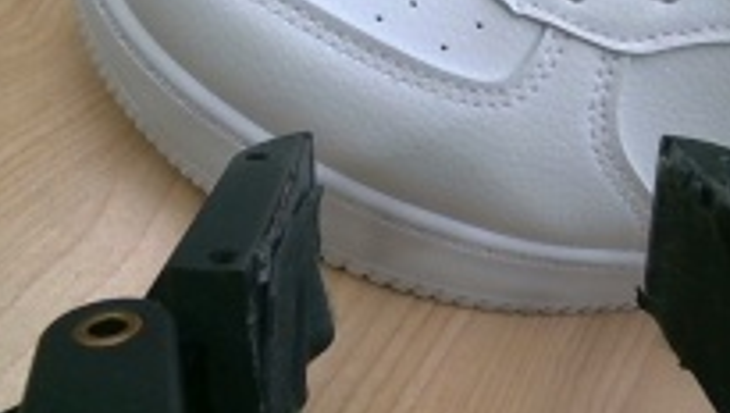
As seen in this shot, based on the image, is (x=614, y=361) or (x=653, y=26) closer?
(x=653, y=26)

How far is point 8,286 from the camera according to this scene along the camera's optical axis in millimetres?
156

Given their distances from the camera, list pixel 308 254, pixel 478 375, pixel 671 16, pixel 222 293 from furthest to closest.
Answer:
pixel 478 375
pixel 671 16
pixel 308 254
pixel 222 293

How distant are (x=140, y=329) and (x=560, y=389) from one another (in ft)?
0.414

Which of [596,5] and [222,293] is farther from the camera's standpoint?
[596,5]

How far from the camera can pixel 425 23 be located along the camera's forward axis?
0.450 ft

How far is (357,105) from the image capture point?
0.139 m

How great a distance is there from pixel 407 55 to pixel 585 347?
87 mm

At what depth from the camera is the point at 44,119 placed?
17.2 centimetres

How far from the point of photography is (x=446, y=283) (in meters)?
0.166

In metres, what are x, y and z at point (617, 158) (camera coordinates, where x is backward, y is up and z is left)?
(-0.143, 0.009, -0.048)

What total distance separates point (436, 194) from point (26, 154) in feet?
0.289

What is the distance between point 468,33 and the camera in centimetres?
13.7

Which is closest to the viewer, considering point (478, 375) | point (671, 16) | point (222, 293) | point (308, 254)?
point (222, 293)

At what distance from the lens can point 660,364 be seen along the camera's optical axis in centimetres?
18.4

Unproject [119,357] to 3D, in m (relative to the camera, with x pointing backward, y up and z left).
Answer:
(-0.067, -0.013, 0.021)

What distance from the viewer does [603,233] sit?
0.496 ft

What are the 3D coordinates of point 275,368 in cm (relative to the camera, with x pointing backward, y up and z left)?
(-8.1, -1.7, 0.9)

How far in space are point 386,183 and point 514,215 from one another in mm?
25

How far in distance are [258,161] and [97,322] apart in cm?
3.0

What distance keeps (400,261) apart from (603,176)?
0.046 metres

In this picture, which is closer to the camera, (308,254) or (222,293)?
(222,293)

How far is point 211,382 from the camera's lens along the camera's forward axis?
3.02 inches
